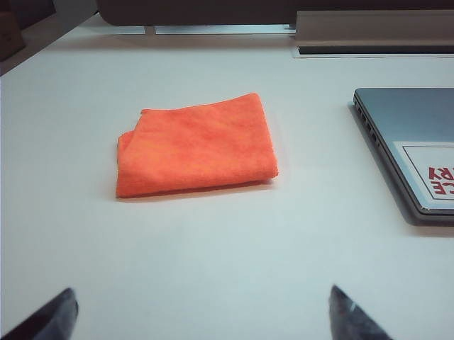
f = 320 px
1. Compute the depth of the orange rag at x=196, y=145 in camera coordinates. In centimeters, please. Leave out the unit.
35.0
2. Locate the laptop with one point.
x=411, y=151
